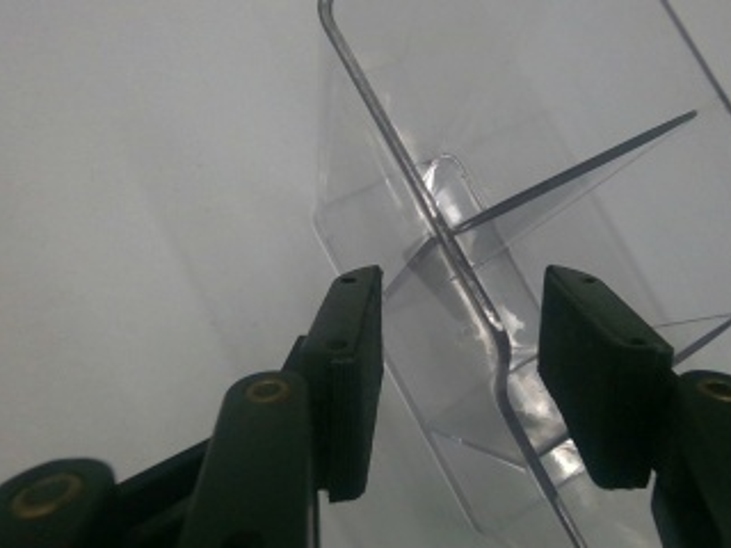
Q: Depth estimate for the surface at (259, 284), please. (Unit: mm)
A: approximately 168 millimeters
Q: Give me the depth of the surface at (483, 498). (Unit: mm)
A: approximately 158 millimeters
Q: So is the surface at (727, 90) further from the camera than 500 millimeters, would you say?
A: no
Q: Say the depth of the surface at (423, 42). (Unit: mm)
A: approximately 197 millimeters
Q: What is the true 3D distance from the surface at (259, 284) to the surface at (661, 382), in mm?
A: approximately 128 millimeters
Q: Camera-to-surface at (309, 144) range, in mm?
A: approximately 181 millimeters
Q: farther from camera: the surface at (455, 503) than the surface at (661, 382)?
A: yes
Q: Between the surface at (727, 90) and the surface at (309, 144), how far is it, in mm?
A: approximately 195 millimeters
